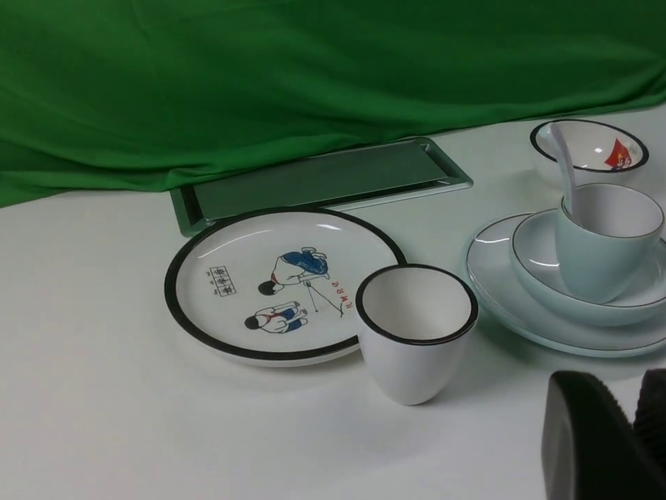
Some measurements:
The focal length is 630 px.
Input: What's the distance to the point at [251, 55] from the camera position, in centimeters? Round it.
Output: 62 centimeters
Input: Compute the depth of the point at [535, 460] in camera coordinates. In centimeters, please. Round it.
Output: 38 centimeters
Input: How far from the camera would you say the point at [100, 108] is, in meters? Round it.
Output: 0.60 meters
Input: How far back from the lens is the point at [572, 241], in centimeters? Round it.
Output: 44 centimeters
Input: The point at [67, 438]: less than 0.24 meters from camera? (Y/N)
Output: N
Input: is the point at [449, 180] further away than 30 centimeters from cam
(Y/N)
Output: Y
